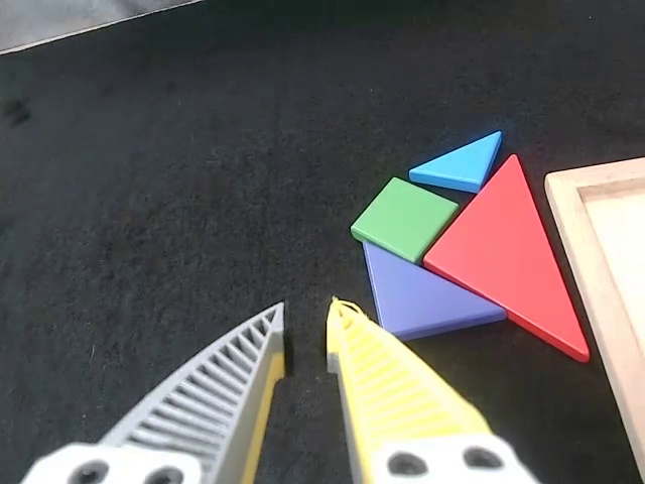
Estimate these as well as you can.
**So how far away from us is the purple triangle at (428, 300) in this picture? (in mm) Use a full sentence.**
The distance between the lens and the purple triangle at (428, 300) is 182 mm.

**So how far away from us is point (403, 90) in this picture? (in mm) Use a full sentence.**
The distance between the lens and point (403, 90) is 265 mm.

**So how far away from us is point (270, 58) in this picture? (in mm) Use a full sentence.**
The distance between the lens and point (270, 58) is 314 mm.

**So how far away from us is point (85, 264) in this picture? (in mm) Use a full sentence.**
The distance between the lens and point (85, 264) is 257 mm.

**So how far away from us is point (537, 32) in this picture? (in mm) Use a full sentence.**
The distance between the lens and point (537, 32) is 261 mm.

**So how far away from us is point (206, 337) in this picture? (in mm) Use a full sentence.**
The distance between the lens and point (206, 337) is 213 mm.

